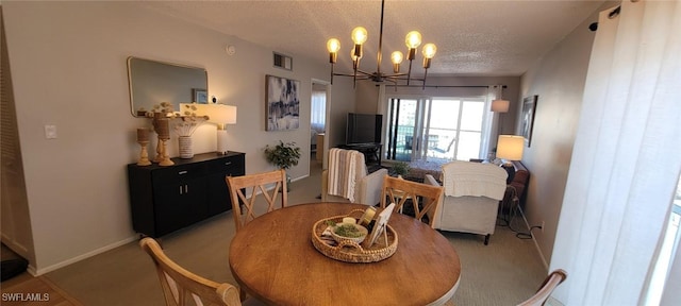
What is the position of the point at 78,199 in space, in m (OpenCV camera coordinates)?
(-2.29, 0.40, 2.40)

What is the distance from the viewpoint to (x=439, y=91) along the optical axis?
702 cm

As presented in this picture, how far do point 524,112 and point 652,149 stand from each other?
4.21 metres

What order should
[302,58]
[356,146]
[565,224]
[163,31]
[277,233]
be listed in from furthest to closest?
[356,146] → [302,58] → [163,31] → [565,224] → [277,233]

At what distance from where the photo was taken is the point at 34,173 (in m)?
2.14

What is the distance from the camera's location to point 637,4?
4.89 feet

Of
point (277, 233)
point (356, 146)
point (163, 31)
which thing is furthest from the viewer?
point (356, 146)

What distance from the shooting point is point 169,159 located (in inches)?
111

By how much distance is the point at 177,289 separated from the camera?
0.98 meters

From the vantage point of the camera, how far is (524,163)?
4398 mm

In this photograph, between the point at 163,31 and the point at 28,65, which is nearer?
the point at 28,65

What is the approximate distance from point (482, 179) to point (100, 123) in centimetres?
368

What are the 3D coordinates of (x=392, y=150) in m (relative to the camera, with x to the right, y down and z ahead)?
(1.44, -0.07, 7.70)

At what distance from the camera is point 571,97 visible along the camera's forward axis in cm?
261

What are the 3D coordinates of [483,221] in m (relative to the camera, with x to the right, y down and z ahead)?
(1.55, 0.74, 2.98)

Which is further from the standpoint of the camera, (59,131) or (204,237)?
(204,237)

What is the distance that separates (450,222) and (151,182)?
3.04 m

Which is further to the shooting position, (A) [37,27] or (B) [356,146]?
(B) [356,146]

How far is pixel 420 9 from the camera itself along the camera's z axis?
2.48 m

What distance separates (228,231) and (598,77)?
3.49m

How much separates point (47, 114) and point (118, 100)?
507 mm

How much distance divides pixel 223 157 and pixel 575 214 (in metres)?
3.34

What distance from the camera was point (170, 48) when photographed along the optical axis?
298cm
